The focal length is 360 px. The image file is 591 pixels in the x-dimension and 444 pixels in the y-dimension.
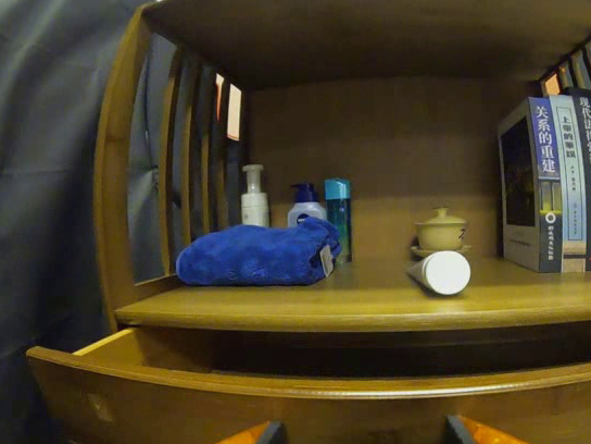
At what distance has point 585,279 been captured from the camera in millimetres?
291

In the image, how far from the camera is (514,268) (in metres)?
0.396

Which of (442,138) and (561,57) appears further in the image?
(442,138)

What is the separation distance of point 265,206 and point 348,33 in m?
0.358

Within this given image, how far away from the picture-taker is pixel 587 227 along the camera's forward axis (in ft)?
1.082

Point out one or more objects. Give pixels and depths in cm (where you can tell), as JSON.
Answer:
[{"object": "small lidded cup", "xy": [441, 230], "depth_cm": 48.9}, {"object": "folded blue towel", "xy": [256, 254], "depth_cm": 39.2}, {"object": "white cylinder", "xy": [441, 272], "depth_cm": 27.4}, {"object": "wooden cabinet", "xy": [131, 150]}]

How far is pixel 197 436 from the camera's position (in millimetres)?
155

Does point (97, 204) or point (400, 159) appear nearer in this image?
point (97, 204)

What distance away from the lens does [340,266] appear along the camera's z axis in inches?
21.03

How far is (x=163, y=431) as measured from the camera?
161 mm

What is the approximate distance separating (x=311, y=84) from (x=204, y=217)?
356 mm

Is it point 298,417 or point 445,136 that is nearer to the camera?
point 298,417

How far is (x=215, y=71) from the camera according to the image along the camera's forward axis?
54.5cm

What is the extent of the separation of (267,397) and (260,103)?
641mm

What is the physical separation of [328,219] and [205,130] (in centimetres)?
25.8

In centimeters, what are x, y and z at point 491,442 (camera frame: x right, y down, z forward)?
(7.0, 9.2, 9.2)

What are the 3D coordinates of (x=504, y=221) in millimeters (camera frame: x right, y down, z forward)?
(328, -12, 499)

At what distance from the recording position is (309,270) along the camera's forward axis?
380 millimetres
